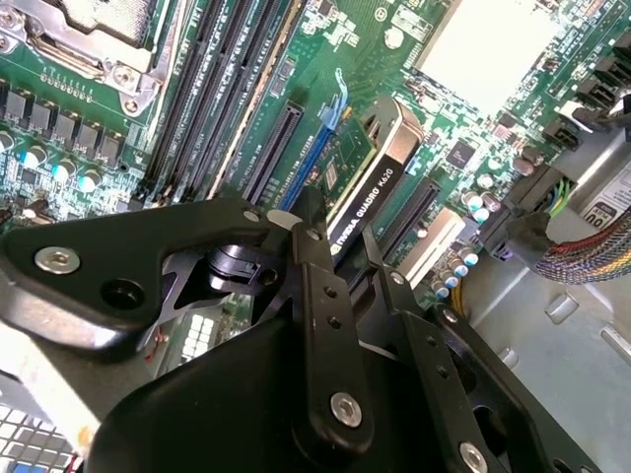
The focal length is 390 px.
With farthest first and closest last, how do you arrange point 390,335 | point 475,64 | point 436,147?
point 436,147, point 475,64, point 390,335

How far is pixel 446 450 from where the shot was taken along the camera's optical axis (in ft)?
0.21

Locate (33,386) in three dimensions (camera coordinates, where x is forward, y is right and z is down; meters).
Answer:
(0.061, -0.044, 0.024)

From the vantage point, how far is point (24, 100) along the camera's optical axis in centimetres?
17.1

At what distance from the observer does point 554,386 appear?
16.8cm

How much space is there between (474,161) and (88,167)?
0.646 ft

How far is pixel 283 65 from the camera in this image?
0.574 feet

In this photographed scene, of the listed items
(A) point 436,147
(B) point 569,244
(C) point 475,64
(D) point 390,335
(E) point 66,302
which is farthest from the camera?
(A) point 436,147

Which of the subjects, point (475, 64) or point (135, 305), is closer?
point (135, 305)

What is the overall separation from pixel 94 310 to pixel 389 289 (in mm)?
81

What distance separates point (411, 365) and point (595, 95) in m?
0.18

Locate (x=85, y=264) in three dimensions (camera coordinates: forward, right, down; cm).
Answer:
(6.8, -4.0, 0.5)

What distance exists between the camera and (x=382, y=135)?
0.14 metres

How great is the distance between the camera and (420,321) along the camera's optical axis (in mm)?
101

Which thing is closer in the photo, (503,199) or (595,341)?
(595,341)

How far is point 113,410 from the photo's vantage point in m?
0.06

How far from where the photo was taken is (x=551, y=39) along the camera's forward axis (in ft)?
0.58

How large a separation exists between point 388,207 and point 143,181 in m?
0.13

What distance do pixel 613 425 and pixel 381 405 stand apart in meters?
0.12

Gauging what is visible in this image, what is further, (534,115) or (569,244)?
(534,115)

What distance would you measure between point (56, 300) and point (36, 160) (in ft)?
0.52

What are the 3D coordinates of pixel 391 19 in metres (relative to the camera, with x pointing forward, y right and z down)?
(0.169, 0.034, -0.094)

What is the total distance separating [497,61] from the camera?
0.17 metres
